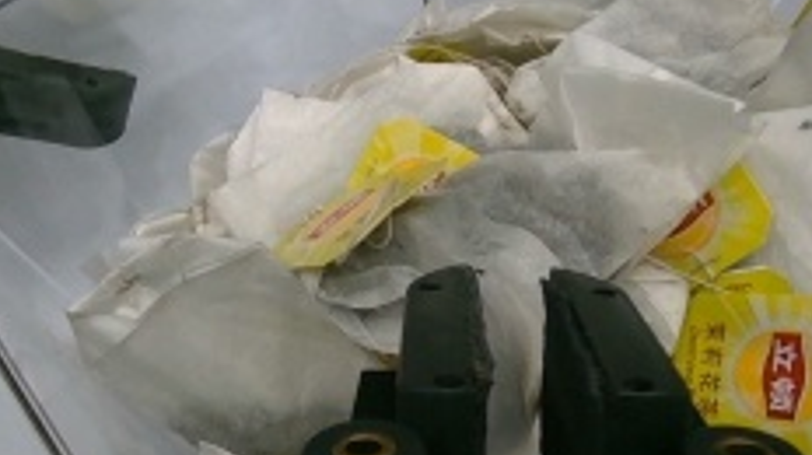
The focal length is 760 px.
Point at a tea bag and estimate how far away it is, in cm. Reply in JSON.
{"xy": [208, 334], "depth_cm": 12.3}
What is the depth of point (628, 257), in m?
0.128
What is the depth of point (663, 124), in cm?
12.5
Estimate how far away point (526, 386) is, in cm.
9.7
